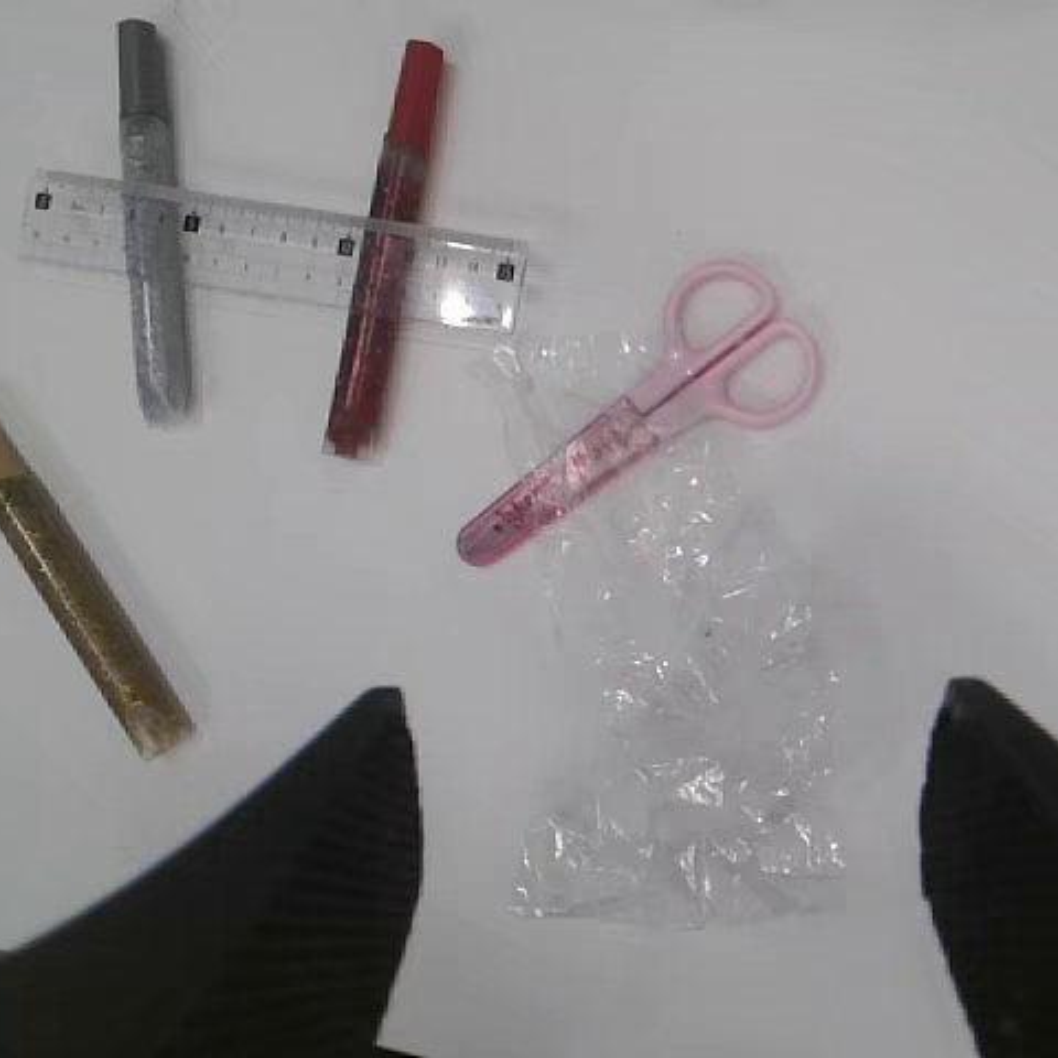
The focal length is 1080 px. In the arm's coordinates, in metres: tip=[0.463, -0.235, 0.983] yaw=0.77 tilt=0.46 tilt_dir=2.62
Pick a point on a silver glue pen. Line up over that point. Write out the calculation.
Silver glue pen: at (148, 148)
Going straight down, the gripper lands at: (744, 581)
Gap right in the image ≈ -0.184 m
Gap up in the image ≈ 0.135 m
Image right, in the arm's axes = (cos(yaw), sin(yaw)) = (cos(0.77), sin(0.77)) = (0.718, 0.696)
Image up, in the arm's axes = (-sin(yaw), cos(yaw)) = (-0.696, 0.718)
Move = gap right × image right + gap up × image up = -0.184 × (0.718, 0.696) + 0.135 × (-0.696, 0.718) = (-0.226, -0.031) m
Goal = tip + move = (0.463, -0.235) + (-0.226, -0.031) = (0.237, -0.266) m
Length of the move = √((-0.226)² + (-0.031)²) = 0.228 m
Already lined up (within 0.02 m)? 0.228 ≥ 0.02, so no
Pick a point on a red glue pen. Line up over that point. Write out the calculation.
Red glue pen: at (373, 320)
Going straight down, the gripper lands at: (744, 581)
Gap right in the image ≈ -0.110 m
Gap up in the image ≈ 0.079 m
Image right, in the arm's axes = (cos(yaw), sin(yaw)) = (cos(0.77), sin(0.77)) = (0.718, 0.696)
Image up, in the arm's axes = (-sin(yaw), cos(yaw)) = (-0.696, 0.718)
Move = gap right × image right + gap up × image up = -0.110 × (0.718, 0.696) + 0.079 × (-0.696, 0.718) = (-0.134, -0.020) m
Goal = tip + move = (0.463, -0.235) + (-0.134, -0.020) = (0.329, -0.255) m
Length of the move = √((-0.134)² + (-0.020)²) = 0.135 m
Already lined up (within 0.02 m)? 0.135 ≥ 0.02, so no
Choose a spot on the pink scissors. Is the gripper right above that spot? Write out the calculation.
Pink scissors: at (686, 391)
Going straight down, the gripper lands at: (744, 581)
Gap right in the image ≈ -0.016 m
Gap up in the image ≈ 0.056 m
Image right, in the arm's axes = (cos(yaw), sin(yaw)) = (cos(0.77), sin(0.77)) = (0.718, 0.696)
Image up, in the arm's axes = (-sin(yaw), cos(yaw)) = (-0.696, 0.718)
Move = gap right × image right + gap up × image up = -0.016 × (0.718, 0.696) + 0.056 × (-0.696, 0.718) = (-0.050, 0.029) m
Goal = tip + move = (0.463, -0.235) + (-0.050, 0.029) = (0.413, -0.206) m
Length of the move = √((-0.050)² + 0.029²) = 0.058 m
Lined up (within 0.02 m)? 0.058 ≥ 0.02, so no
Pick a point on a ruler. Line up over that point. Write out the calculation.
Ruler: at (276, 252)
Going straight down, the gripper lands at: (744, 581)
Gap right in the image ≈ -0.140 m
Gap up in the image ≈ 0.100 m
Image right, in the arm's axes = (cos(yaw), sin(yaw)) = (cos(0.77), sin(0.77)) = (0.718, 0.696)
Image up, in the arm's axes = (-sin(yaw), cos(yaw)) = (-0.696, 0.718)
Move = gap right × image right + gap up × image up = -0.140 × (0.718, 0.696) + 0.100 × (-0.696, 0.718) = (-0.170, -0.026) m
Goal = tip + move = (0.463, -0.235) + (-0.170, -0.026) = (0.293, -0.261) m
Length of the move = √((-0.170)² + (-0.026)²) = 0.172 m
Already lined up (within 0.02 m)? 0.172 ≥ 0.02, so no
